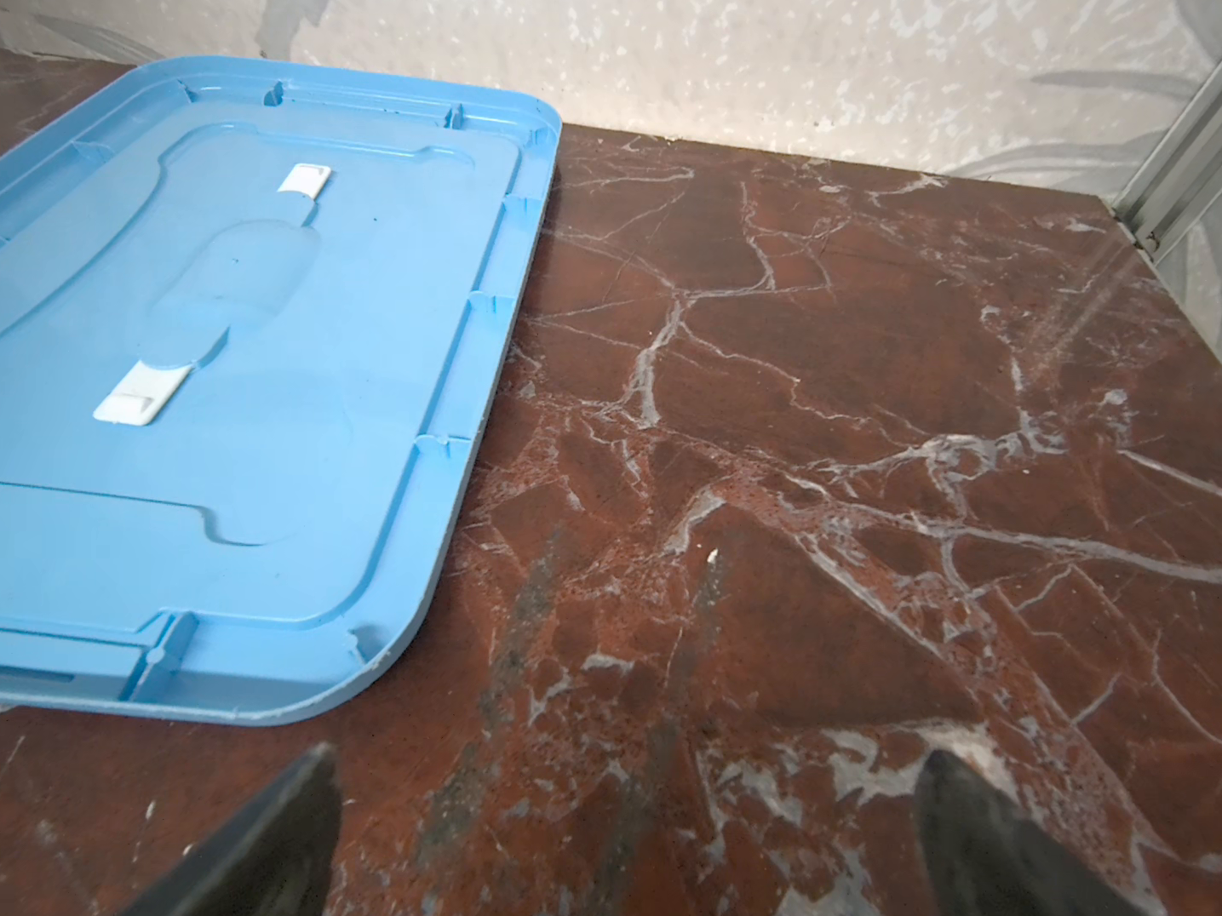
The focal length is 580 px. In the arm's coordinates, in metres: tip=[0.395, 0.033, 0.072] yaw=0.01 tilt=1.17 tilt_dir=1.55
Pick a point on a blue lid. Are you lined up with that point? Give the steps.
Blue lid: pixel (178, 375)
Spot straight below the gripper: (595, 842)
Offset right in the picture ≈ -0.157 m
Offset up in the picture ≈ 0.136 m
Picture right, in the arm's axes = (cos(yaw), sin(yaw)) = (cos(0.01), sin(0.01)) = (1.000, 0.010)
Picture up, in the arm's axes = (-sin(yaw), cos(yaw)) = (-0.010, 1.000)
Move = offset right × picture right + offset up × picture up = -0.157 × (1.000, 0.010) + 0.136 × (-0.010, 1.000) = (-0.158, 0.134) m
Target = tip + move = (0.395, 0.033) + (-0.158, 0.134) = (0.237, 0.167) m
Distance to move = √((-0.158)² + 0.134²) = 0.207 m
Lined up (within 0.02 m)? 0.207 ≥ 0.02, so no
